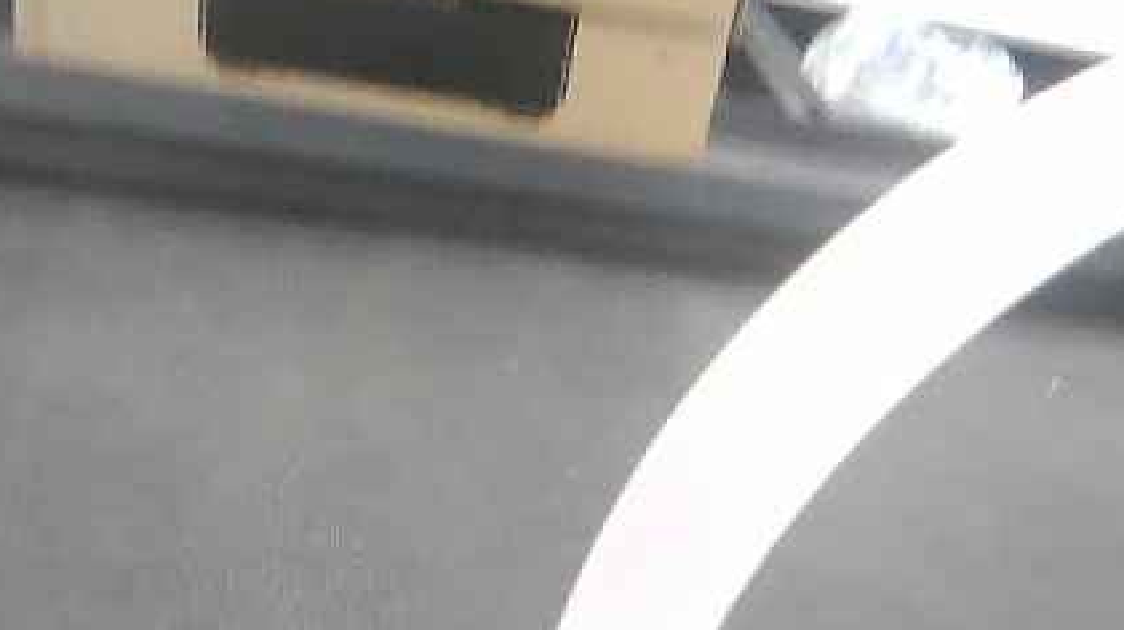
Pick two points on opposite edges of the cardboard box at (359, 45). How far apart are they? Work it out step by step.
True span ≈ 45.0 cm
Edge pixels: (20, 45), (724, 45)
Span in the image = 724 - 20 = 704 px
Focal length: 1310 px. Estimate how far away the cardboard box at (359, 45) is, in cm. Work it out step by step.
Depth = focal length * true span / span in the image = 1310 * 45.0 / 704 = 83.7 cm
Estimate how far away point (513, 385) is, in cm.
77.2
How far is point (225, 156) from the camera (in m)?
0.857
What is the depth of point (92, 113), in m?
0.822
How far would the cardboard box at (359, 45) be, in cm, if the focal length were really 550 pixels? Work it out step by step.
Depth = focal length * true span / span in the image = 550 * 45.0 / 704 = 35.2 cm
